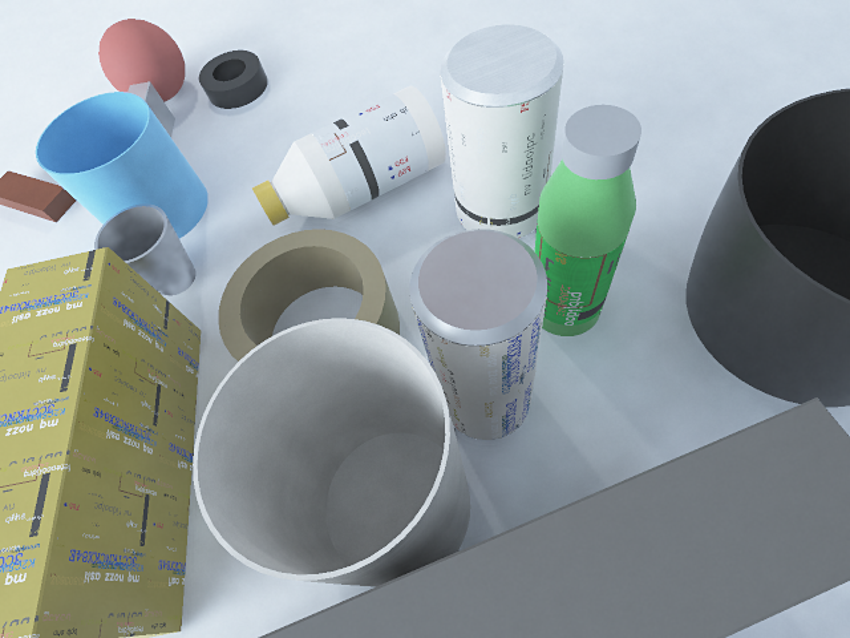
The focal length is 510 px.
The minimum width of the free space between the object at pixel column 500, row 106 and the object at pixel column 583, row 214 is 4 centimeters.
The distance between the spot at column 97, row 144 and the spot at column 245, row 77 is 14 centimeters.
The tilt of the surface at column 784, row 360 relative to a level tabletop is 86 degrees.
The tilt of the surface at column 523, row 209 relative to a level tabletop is 90 degrees.
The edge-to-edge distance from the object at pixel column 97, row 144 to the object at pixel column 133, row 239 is 1 centimeter.
